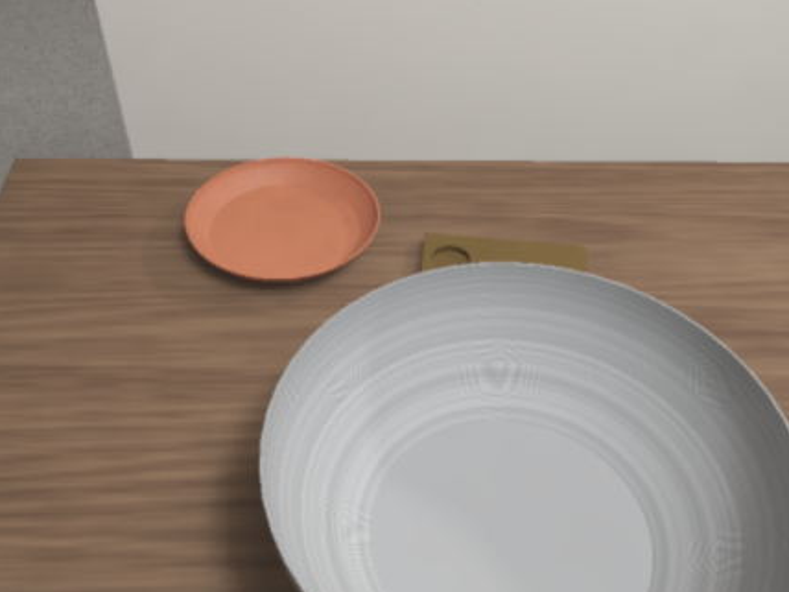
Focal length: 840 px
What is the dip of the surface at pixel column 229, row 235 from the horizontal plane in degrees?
0 deg
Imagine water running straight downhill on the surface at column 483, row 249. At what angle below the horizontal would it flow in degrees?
0 deg
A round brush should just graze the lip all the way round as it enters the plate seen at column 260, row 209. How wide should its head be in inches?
5 inches
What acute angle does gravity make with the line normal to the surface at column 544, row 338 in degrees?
58 deg
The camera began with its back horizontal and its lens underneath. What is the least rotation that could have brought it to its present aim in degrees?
46 deg
